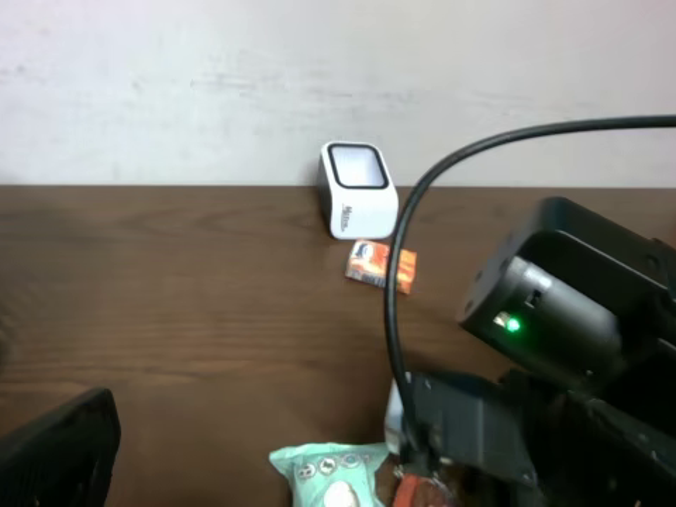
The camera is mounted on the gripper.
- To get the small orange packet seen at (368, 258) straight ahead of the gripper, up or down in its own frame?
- down
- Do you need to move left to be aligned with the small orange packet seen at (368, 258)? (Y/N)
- N
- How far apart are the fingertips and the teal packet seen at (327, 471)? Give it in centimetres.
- 23.5 centimetres
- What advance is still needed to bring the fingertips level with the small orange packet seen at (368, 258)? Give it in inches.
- 15.6 inches
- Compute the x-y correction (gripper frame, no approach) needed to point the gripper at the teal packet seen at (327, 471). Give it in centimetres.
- left: 0.3 centimetres and down: 19.0 centimetres
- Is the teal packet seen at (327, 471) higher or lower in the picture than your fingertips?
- lower
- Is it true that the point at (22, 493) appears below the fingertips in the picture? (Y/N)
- Y
